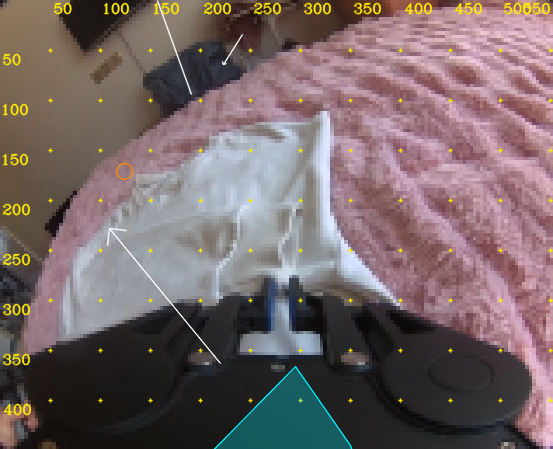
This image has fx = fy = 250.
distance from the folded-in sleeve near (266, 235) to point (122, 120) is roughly 180 cm
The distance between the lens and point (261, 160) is 30 cm.
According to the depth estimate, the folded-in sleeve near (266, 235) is 21 cm from the camera.
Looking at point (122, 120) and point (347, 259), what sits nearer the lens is point (347, 259).
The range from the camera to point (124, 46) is 115 cm.
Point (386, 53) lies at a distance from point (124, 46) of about 163 cm.
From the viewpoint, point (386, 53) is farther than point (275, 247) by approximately 19 cm.
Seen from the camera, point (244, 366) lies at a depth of 5 cm.
